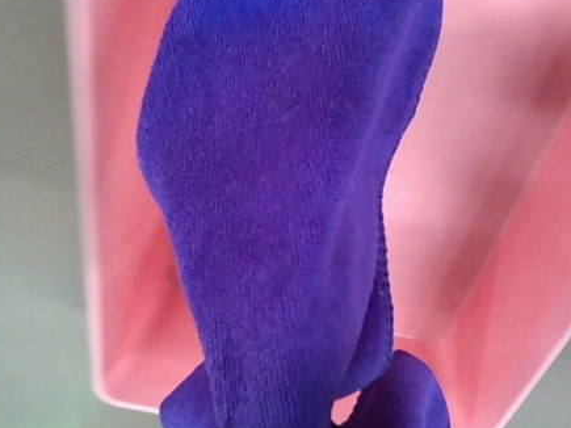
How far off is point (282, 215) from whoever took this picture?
Roughly 0.113m from the viewpoint.
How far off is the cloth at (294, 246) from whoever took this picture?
Roughly 0.111m from the viewpoint.
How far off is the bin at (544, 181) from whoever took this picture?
Roughly 0.284m from the viewpoint.
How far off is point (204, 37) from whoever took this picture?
Roughly 0.124m from the viewpoint.
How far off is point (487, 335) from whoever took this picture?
Roughly 0.314m from the viewpoint.
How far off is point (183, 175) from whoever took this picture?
Roughly 0.120m from the viewpoint.
